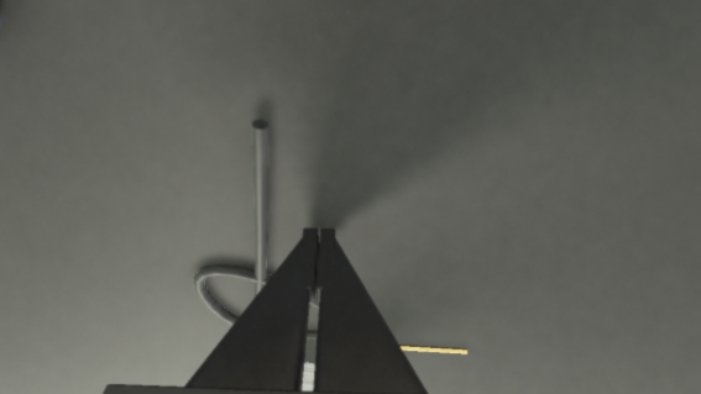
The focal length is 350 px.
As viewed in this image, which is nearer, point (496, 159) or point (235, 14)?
point (235, 14)

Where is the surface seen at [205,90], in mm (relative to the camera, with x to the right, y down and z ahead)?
(-40, -29, 95)

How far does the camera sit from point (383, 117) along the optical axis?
10.1 cm

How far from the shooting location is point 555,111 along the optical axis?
0.100m

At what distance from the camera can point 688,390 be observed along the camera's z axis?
0.874 ft

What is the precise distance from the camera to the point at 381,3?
3.15 inches

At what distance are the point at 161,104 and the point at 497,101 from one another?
0.309ft

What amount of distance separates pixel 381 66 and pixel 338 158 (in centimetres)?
3.2

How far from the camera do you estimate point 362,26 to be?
0.274 ft

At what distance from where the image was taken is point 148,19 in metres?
0.082

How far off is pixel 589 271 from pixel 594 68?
0.331 feet

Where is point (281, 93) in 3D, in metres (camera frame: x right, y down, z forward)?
(-0.019, -0.029, 0.095)

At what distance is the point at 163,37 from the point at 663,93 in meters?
0.130

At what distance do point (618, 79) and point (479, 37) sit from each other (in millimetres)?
40

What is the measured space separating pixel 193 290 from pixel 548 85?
0.560ft

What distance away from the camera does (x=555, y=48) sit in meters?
0.088

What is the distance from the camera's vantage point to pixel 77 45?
0.086 m

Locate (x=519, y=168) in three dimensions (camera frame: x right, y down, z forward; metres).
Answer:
(0.054, -0.009, 0.114)

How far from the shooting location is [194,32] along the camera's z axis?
0.276 ft
